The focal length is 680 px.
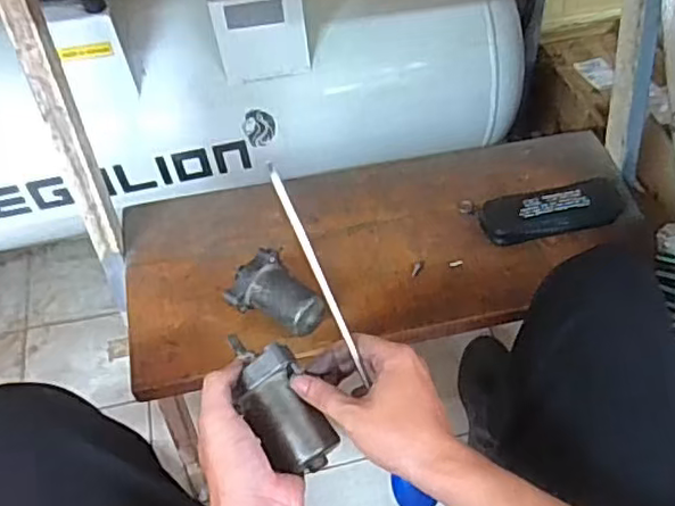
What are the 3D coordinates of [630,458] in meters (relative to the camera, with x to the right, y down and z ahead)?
(0.224, 0.157, 0.475)

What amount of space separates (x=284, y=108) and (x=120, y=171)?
248mm

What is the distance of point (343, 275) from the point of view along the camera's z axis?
78.8cm

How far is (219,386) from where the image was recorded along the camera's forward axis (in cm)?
48.6

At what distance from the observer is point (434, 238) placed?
2.635ft

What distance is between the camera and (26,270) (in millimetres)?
1344

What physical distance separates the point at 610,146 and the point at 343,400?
0.58 meters

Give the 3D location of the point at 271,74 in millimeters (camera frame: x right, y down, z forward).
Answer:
(-81, -238, 1004)

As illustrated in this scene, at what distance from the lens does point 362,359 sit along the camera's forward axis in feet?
1.63

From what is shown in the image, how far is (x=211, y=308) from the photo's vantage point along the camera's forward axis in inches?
30.03

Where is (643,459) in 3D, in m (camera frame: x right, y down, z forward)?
(0.233, 0.157, 0.470)

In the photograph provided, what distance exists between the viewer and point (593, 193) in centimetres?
79.5

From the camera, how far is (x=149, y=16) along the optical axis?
3.121 ft

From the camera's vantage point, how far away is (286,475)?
0.47 metres

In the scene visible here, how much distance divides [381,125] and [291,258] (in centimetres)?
35.6

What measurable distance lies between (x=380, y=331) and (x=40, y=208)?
0.57m
